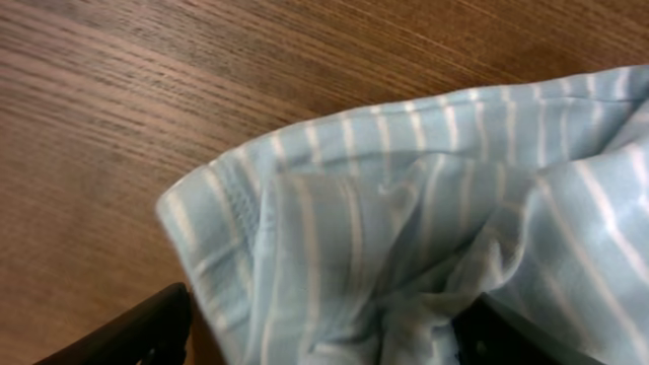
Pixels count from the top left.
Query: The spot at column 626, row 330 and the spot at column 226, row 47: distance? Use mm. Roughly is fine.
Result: 149
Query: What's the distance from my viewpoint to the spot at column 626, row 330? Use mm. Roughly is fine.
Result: 99
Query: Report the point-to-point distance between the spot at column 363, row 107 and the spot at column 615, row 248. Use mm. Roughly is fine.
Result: 89
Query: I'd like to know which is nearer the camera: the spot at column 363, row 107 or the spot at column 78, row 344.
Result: spot at column 78, row 344
